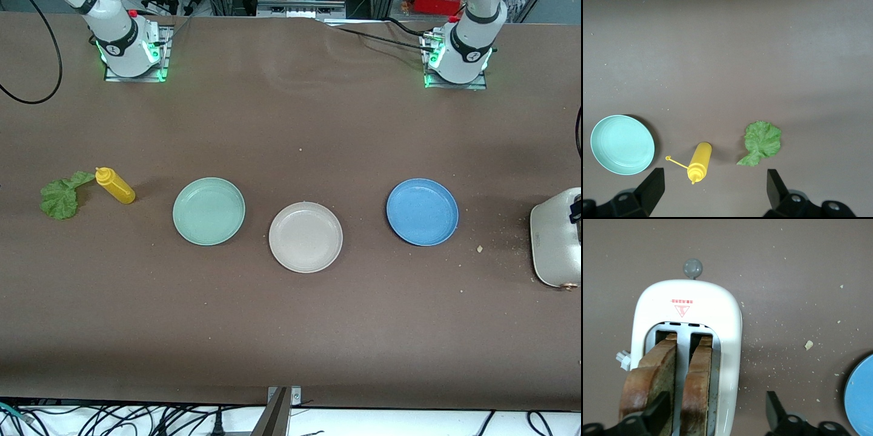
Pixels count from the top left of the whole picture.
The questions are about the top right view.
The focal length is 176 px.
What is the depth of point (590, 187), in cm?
59.9
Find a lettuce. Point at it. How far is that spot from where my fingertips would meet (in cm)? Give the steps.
Where the fingertips would meet: at (717, 172), depth ≈ 16.4 cm
Lettuce: at (764, 141), depth ≈ 53.9 cm
Forward = object depth - fingertip depth = 53.9 - 16.4 = 37.5 cm
Right of the fingertips ≈ 11.8 cm
Down from the fingertips ≈ 4.1 cm
Total distance = √(forward² + right² + down²) = √(37.5² + 11.8² + 4.1²) = 39.5 cm
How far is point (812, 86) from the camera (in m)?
0.51
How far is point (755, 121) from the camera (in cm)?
53.8
